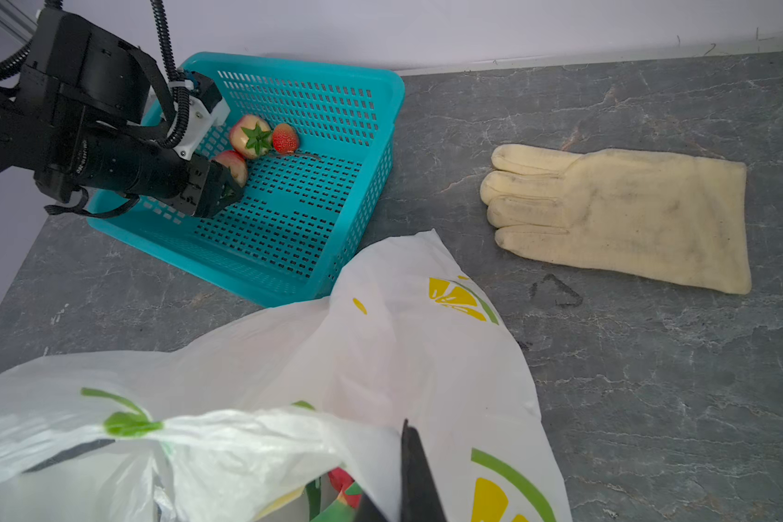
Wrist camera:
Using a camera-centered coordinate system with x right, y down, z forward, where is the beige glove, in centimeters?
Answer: (23.4, -4.9, 32.4)
